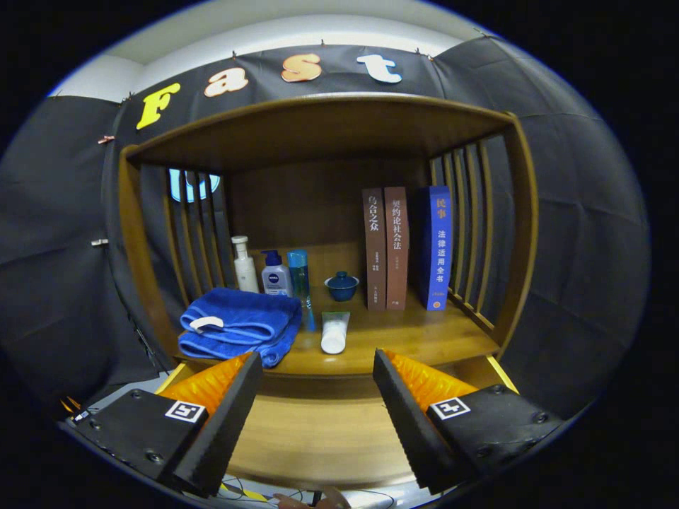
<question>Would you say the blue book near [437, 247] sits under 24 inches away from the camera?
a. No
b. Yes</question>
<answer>b.</answer>
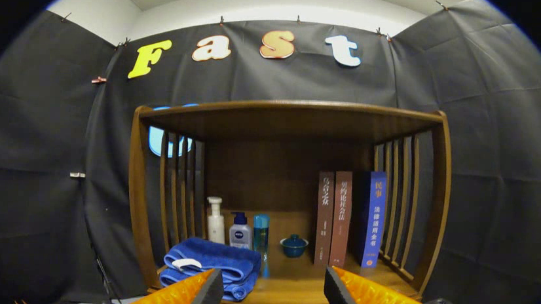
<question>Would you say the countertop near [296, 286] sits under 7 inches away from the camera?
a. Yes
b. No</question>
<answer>b.</answer>
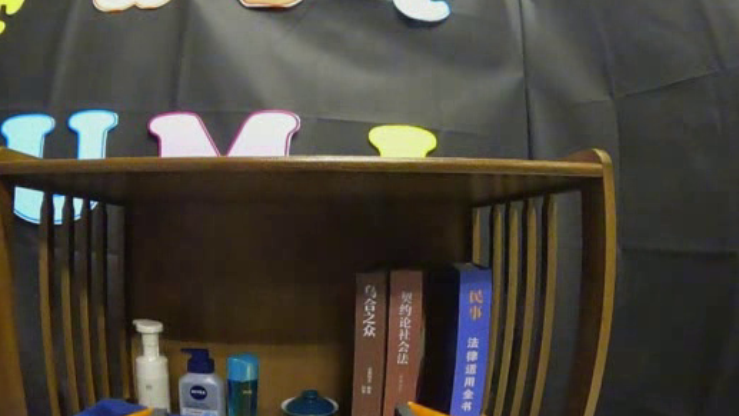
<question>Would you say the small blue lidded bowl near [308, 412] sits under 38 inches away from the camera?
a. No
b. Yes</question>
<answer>b.</answer>
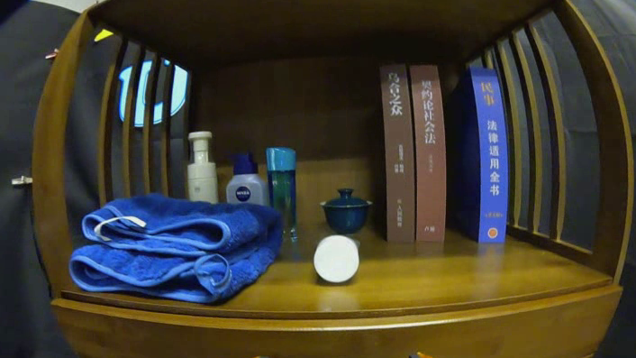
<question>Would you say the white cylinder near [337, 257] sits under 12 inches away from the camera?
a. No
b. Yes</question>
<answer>b.</answer>
